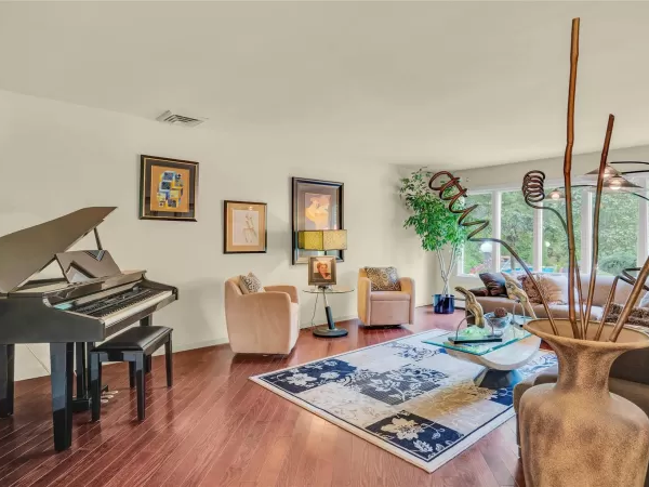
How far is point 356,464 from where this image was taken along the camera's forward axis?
7.19ft

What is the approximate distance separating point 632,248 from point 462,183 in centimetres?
275

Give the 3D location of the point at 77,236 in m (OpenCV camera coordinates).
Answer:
(-1.67, -0.05, 2.85)

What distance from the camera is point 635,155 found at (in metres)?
5.12

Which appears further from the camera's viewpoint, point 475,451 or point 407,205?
point 407,205

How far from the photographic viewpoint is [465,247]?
7.10 metres

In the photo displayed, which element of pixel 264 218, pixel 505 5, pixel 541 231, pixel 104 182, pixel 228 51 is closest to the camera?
pixel 505 5

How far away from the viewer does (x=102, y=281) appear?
302 centimetres

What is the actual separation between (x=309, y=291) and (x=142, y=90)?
2.77 metres

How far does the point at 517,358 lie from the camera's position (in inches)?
126

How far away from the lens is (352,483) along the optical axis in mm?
2034

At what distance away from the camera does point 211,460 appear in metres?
2.30

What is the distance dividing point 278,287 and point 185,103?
2.27 meters

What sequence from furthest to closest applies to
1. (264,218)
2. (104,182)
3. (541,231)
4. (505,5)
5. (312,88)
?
1. (541,231)
2. (264,218)
3. (104,182)
4. (312,88)
5. (505,5)

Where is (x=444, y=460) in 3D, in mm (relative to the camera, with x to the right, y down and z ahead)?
(659, 1189, 2181)

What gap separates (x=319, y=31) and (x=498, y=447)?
266 centimetres

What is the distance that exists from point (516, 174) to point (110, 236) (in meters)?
5.74

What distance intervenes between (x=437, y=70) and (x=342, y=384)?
2550 mm

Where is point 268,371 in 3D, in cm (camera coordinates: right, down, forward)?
(-50, 118, 376)

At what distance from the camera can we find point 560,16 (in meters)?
2.14

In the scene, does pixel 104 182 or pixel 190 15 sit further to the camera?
pixel 104 182

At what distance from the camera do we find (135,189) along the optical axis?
165 inches

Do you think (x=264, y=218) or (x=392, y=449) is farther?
(x=264, y=218)
